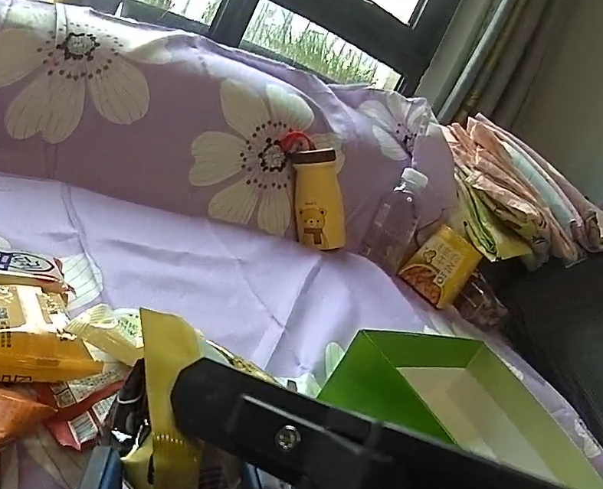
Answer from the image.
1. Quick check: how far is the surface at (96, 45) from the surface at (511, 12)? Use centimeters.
130.1
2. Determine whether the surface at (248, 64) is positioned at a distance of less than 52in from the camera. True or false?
True
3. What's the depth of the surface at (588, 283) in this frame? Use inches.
33.5
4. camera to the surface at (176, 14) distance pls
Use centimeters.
117.4
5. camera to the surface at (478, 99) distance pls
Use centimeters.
136.1
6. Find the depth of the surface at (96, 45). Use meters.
0.500
